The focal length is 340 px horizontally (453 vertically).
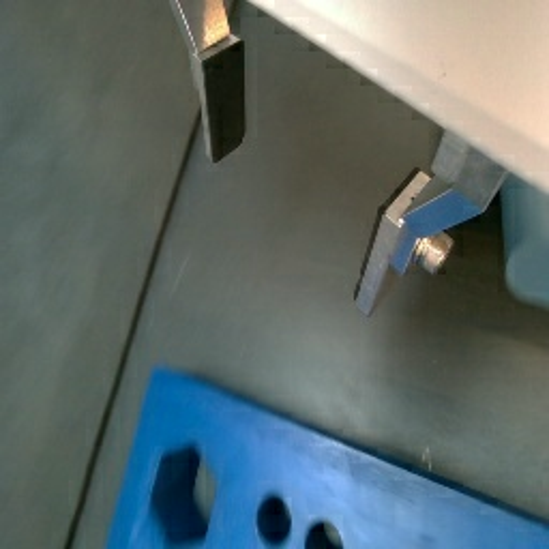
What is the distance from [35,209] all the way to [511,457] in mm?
335

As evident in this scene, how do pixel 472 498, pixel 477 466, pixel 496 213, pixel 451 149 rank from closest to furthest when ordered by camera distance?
pixel 451 149
pixel 472 498
pixel 477 466
pixel 496 213

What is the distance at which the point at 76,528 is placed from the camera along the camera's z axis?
10.26 inches

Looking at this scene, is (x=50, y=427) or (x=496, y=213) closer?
(x=496, y=213)

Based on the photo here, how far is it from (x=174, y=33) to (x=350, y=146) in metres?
0.18

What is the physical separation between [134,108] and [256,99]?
105 millimetres

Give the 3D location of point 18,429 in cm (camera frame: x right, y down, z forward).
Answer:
(-18.2, 8.4, 24.2)

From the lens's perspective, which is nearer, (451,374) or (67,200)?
(451,374)

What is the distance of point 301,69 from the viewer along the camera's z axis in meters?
0.29

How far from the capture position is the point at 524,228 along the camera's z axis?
11.5 centimetres

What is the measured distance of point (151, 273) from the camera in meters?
0.29

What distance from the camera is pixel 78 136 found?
0.26 m

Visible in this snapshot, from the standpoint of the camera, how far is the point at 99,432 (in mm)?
268

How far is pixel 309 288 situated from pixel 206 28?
5.70 inches

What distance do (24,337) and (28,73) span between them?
147 millimetres

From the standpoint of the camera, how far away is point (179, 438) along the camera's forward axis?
197 millimetres

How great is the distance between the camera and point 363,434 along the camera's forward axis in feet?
0.69

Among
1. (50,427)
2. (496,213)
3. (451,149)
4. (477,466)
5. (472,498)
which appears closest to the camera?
(451,149)

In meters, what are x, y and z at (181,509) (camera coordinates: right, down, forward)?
(-0.055, 0.110, 0.210)

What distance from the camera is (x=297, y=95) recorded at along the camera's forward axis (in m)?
0.29

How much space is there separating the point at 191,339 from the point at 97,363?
0.254ft

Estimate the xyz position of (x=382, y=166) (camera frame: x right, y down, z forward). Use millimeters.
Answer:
(84, -61, 247)

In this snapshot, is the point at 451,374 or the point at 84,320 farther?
the point at 84,320
